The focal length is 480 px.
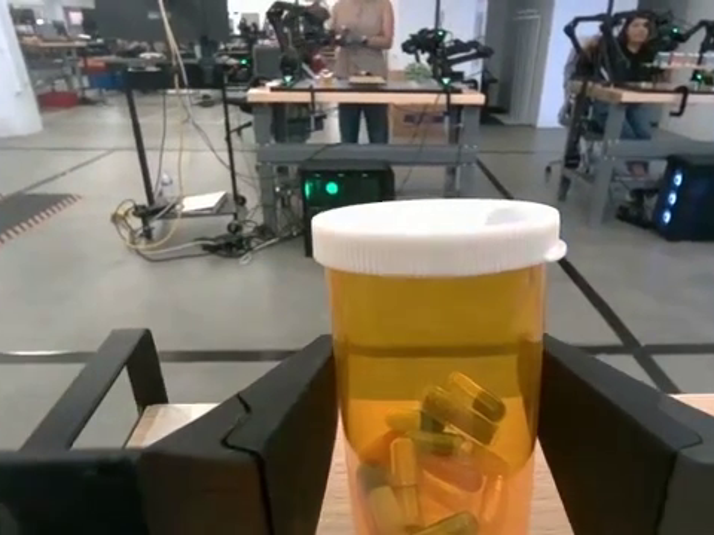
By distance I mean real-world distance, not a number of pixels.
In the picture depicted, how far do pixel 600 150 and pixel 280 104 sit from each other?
6.561ft

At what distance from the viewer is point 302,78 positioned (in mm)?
2829

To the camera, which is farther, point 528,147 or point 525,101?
point 525,101

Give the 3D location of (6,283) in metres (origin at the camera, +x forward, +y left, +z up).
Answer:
(2.397, 1.674, -0.075)

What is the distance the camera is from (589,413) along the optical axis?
0.074 meters

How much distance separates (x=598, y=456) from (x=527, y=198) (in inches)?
140.59

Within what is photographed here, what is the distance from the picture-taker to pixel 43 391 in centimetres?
171.0

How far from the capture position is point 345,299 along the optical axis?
87mm

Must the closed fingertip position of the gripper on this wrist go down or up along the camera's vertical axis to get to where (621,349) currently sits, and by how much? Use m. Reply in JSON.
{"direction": "down", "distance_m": 0.308}

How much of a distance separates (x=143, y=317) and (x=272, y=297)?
548 mm

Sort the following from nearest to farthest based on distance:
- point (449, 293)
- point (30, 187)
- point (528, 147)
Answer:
1. point (449, 293)
2. point (30, 187)
3. point (528, 147)

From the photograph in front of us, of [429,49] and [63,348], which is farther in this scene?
[429,49]

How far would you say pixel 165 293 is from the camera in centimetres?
229.4

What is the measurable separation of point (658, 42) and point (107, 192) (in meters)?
3.747

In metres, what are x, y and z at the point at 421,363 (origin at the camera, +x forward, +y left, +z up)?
(0.083, -0.011, -0.017)

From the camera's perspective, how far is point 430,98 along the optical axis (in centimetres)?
248.3

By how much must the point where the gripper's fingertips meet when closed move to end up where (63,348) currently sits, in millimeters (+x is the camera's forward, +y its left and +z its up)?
(1808, 1147, -293)

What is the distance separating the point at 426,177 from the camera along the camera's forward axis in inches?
138.59

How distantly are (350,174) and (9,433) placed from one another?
68.32 inches

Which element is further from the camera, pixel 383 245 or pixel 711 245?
pixel 711 245

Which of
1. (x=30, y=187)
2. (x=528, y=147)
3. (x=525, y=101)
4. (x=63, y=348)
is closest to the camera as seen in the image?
(x=63, y=348)

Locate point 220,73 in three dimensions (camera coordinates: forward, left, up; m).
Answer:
(2.597, 0.715, 1.027)

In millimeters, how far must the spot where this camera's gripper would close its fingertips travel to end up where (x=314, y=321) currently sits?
1973

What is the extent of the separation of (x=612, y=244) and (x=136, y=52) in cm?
289.8

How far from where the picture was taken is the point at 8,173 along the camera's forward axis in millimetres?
4028

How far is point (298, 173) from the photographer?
254.2 centimetres

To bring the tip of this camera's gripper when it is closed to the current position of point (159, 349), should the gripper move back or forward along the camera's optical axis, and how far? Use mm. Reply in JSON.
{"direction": "forward", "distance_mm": 1791}
